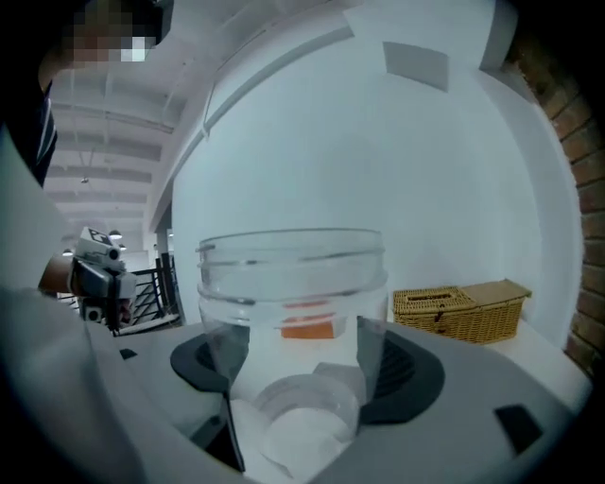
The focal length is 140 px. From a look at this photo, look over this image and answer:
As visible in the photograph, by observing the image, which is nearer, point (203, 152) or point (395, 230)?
point (395, 230)

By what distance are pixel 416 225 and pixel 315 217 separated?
306 mm

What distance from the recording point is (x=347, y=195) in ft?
1.37

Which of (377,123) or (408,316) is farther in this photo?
(377,123)

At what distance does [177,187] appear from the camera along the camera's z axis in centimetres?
126.5

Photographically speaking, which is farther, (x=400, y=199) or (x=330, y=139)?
(x=330, y=139)

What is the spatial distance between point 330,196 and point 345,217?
3.45 inches

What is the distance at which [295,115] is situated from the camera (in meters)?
0.49

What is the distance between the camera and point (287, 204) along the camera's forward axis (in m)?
0.52

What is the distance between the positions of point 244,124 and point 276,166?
45.1 centimetres

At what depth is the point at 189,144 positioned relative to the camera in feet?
3.22

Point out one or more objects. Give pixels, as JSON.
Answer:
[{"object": "clear plastic cup", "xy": [291, 311]}]

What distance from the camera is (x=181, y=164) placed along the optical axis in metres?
1.20

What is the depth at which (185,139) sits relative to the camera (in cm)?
107.0

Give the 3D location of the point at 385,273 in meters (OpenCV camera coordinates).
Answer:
(0.234, 0.086, 0.371)

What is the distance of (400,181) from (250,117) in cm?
82.8

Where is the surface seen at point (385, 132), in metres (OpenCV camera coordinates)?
(0.254, -0.344, 0.340)

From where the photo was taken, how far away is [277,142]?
536mm
